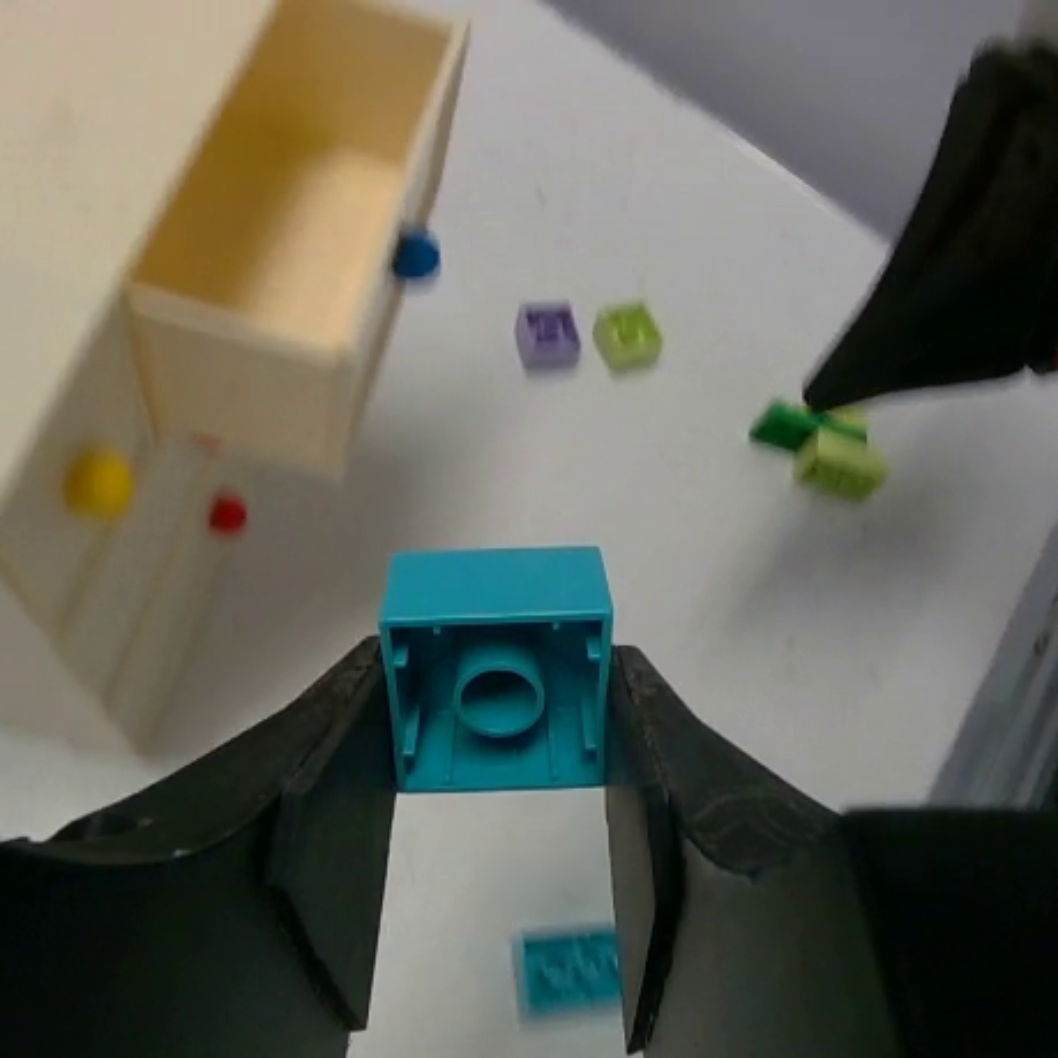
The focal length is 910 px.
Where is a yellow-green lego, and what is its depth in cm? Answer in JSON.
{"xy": [833, 462], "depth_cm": 53.3}
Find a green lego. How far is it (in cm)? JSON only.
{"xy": [628, 335], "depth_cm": 54.8}
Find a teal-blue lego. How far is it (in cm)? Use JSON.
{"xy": [494, 635], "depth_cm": 13.8}
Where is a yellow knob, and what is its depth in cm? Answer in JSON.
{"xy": [100, 478], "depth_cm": 24.5}
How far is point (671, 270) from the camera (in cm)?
60.8
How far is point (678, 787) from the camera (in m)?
0.086
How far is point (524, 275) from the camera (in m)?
0.576
